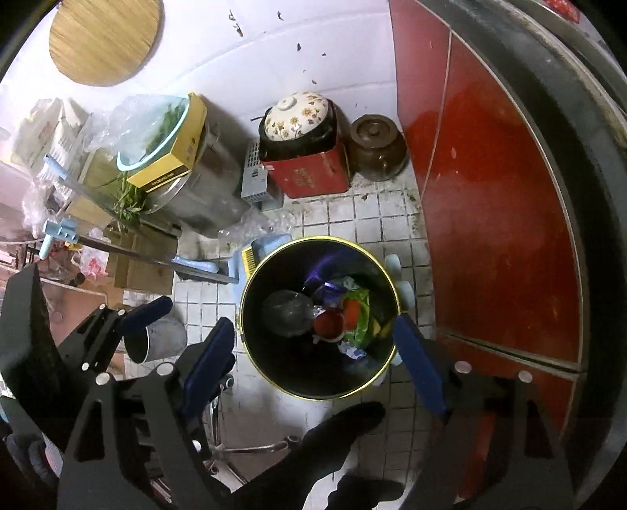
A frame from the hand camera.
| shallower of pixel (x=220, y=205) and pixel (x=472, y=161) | Pixel (x=472, y=161) |
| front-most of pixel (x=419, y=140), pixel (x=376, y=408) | Pixel (x=419, y=140) |
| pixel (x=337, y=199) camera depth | 92 cm |
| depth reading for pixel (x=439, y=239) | 54 cm |
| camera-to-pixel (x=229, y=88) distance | 65 cm |
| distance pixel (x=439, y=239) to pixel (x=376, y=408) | 58 cm |
